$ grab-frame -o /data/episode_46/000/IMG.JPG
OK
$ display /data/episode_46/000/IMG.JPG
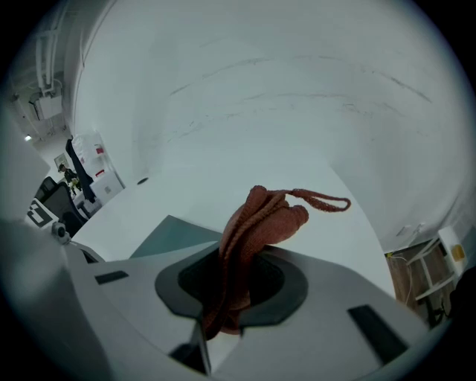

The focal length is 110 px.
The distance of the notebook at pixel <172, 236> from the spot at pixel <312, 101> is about 444 mm.
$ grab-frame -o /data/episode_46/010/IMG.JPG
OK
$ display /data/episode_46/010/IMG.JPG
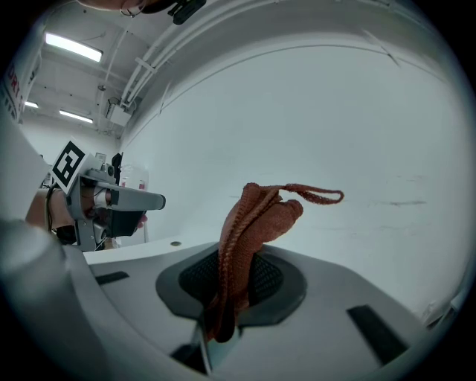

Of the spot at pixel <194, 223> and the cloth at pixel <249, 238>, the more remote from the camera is the spot at pixel <194, 223>.
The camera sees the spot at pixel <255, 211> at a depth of 81 mm.
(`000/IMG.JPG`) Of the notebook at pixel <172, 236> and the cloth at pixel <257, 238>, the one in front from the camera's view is the cloth.
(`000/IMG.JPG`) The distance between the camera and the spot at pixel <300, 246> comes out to 136 mm.
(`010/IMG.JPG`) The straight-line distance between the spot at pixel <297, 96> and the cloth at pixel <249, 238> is 701 mm.
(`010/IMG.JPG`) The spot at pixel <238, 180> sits 558 mm from the camera.
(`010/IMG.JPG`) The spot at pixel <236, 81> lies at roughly 649 mm from the camera.
